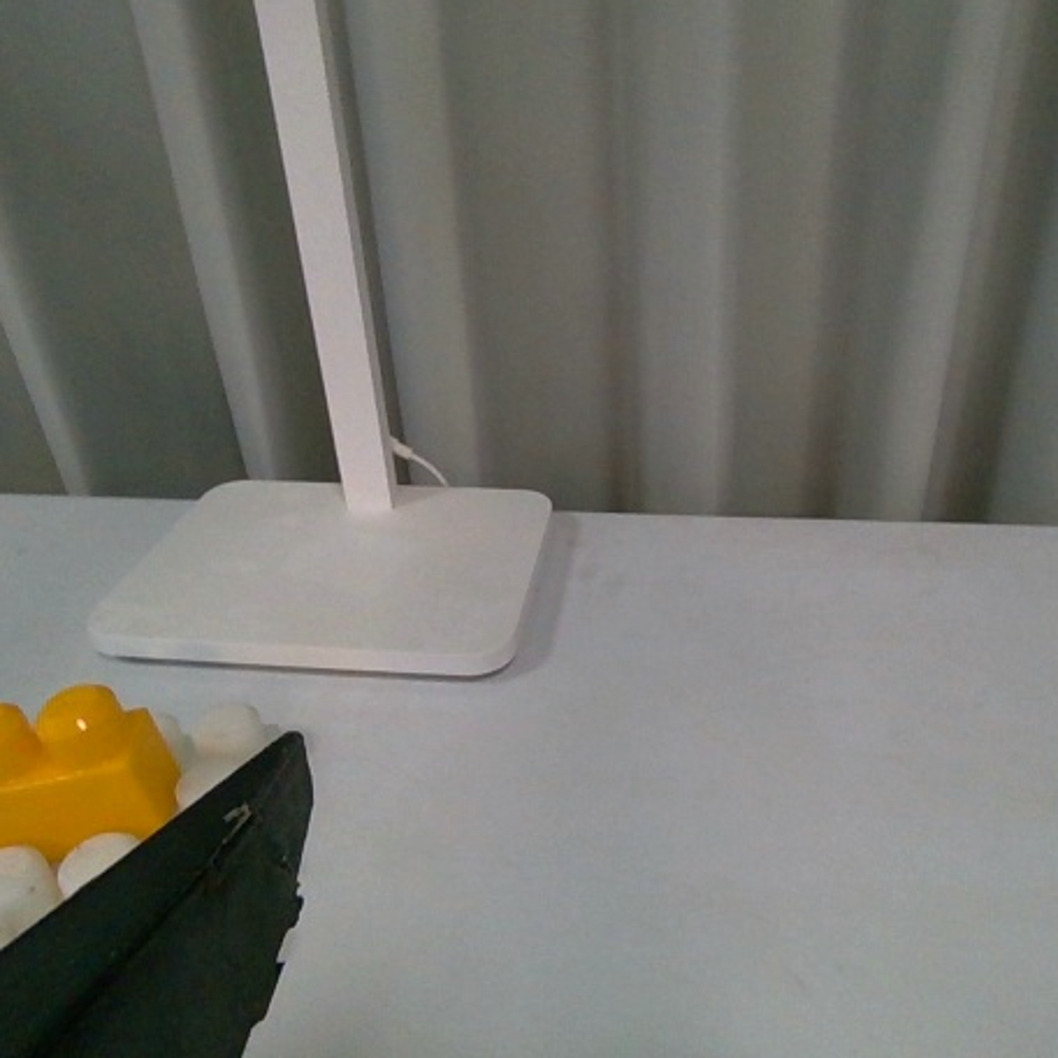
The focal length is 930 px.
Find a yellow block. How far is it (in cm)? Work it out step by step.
Position in the image: (91, 771)
Edges: (45, 706), (72, 845)
Size in the image = √((72 − 45)² + (845 − 706)²) = 142 px
Real size ≈ 4.7 cm
Distance from the camera = focal length × real size ÷ size in the image = 930 × 4.7 ÷ 142 = 30.8 cm
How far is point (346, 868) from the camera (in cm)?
33.1
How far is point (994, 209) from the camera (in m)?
0.510
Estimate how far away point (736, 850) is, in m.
0.336
